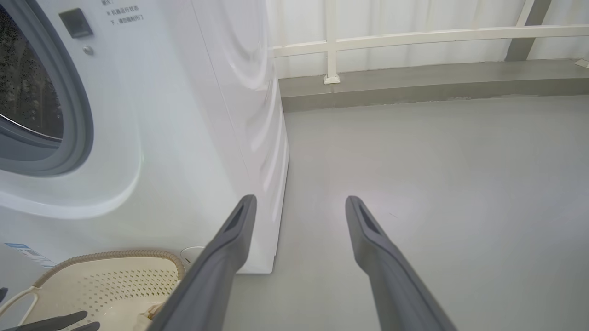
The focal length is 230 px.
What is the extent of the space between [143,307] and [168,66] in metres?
0.498

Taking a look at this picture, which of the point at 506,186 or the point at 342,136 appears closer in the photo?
the point at 506,186

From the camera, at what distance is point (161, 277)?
1.404 ft

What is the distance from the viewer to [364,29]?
96.6cm

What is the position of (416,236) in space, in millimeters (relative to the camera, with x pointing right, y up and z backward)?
(276, -120, -502)

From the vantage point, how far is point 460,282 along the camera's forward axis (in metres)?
0.417

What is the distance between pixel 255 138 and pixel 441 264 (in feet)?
1.447

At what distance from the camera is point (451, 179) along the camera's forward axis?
24.12 inches

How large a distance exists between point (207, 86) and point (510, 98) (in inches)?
47.34

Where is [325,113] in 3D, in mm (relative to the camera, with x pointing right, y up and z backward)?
(142, 310, -995)

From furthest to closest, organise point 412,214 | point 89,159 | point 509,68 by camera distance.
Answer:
point 509,68
point 412,214
point 89,159

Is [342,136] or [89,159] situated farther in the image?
[342,136]

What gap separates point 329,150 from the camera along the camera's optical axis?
0.787 metres

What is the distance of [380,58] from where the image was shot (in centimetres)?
111.4

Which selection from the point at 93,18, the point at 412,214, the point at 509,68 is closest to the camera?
the point at 93,18

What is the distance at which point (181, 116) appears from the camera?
226 millimetres

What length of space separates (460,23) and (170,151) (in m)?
1.226

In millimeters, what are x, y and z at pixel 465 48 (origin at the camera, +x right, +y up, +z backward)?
(823, 647, -1039)

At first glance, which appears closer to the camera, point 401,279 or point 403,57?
point 401,279

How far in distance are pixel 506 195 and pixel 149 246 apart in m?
0.812

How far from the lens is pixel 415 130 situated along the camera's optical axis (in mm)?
806

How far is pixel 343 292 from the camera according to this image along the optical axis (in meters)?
0.435

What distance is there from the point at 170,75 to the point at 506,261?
0.636m
